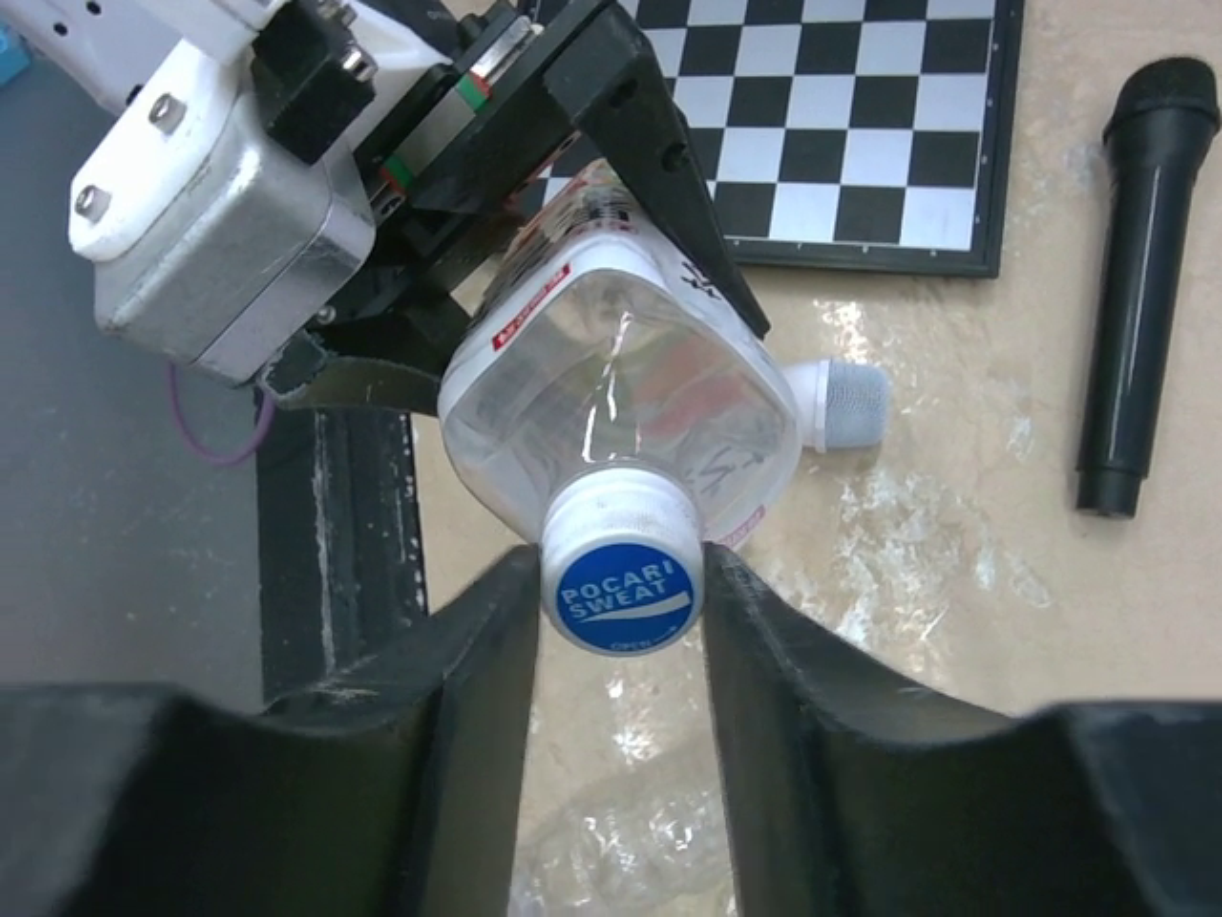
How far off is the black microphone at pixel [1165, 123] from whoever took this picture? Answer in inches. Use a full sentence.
The camera sees the black microphone at pixel [1165, 123] at a depth of 14.2 inches.
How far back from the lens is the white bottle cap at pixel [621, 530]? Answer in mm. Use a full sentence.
Relative to the camera, the white bottle cap at pixel [621, 530] sits at a depth of 129 millimetres.
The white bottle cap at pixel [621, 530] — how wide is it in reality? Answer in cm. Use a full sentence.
In reality, the white bottle cap at pixel [621, 530] is 2.8 centimetres wide.
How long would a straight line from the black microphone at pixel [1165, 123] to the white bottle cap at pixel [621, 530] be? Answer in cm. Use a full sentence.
The white bottle cap at pixel [621, 530] lies at a distance from the black microphone at pixel [1165, 123] of about 39.5 centimetres.
